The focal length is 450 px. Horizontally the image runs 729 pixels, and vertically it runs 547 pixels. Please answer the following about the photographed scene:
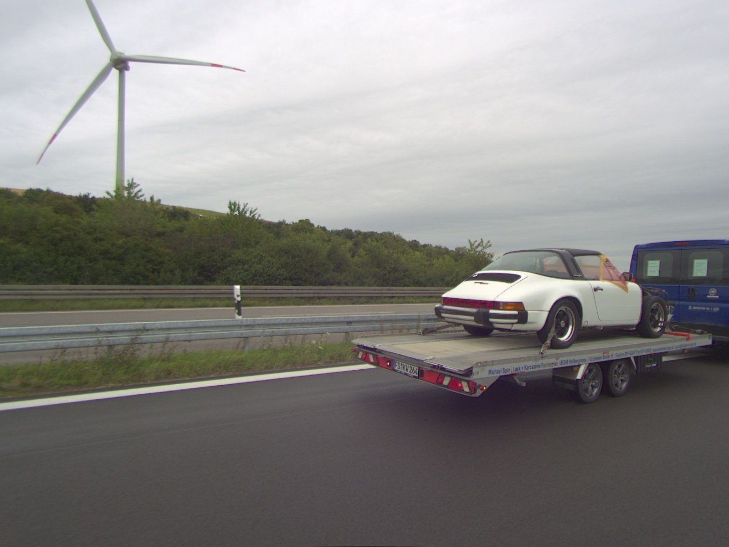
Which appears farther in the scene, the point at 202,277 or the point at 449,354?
the point at 202,277

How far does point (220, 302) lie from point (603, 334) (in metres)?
17.3

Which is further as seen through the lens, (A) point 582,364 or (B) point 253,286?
(B) point 253,286

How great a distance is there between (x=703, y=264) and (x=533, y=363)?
183 inches

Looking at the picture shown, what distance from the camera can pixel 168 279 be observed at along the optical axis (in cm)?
2230

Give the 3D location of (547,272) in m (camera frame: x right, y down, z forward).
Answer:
(2.25, -0.01, 5.47)

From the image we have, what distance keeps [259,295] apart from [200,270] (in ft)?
12.8

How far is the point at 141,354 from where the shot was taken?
21.5ft

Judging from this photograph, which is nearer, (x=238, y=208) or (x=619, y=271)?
(x=619, y=271)

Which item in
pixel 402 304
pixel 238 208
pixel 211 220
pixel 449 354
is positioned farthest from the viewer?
pixel 211 220

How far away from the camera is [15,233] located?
2034 cm

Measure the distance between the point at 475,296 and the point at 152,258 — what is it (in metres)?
21.9

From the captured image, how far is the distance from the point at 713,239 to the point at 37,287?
20629 mm

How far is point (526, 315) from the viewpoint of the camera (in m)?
5.25

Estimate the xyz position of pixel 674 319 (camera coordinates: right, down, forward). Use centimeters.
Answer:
(522, 74, 748)

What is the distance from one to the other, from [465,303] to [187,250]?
21.5 meters

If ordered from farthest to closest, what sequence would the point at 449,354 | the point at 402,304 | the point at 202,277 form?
1. the point at 202,277
2. the point at 449,354
3. the point at 402,304

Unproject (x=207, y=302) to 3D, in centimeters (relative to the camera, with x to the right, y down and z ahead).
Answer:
(-701, 125, 2017)

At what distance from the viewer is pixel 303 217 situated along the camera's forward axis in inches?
2720

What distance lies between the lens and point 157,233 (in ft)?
92.7

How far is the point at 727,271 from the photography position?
7.67m

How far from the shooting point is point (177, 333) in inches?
274

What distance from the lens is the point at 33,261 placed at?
62.9ft
